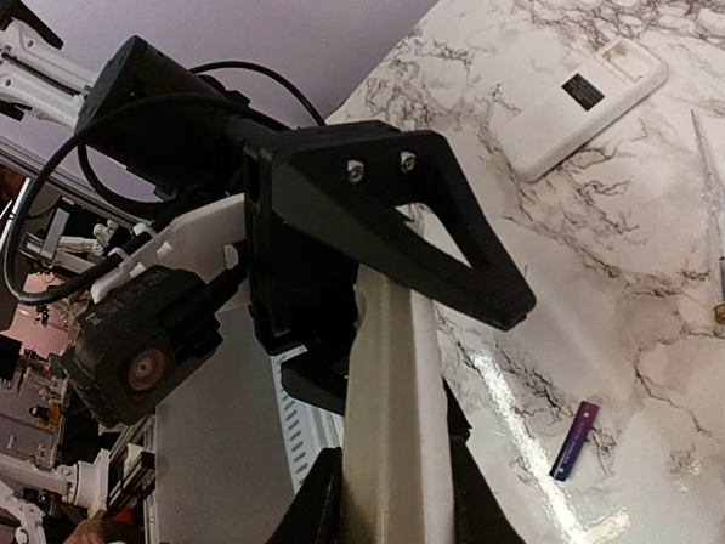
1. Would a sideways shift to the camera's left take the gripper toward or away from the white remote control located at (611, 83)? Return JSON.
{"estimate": "away from"}
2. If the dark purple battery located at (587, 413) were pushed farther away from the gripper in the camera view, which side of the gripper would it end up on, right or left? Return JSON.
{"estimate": "right"}
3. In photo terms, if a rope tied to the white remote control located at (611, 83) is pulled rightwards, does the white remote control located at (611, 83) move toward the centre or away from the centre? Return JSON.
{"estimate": "away from the centre"}
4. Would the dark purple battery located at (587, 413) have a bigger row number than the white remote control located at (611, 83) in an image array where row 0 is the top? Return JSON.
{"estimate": "yes"}
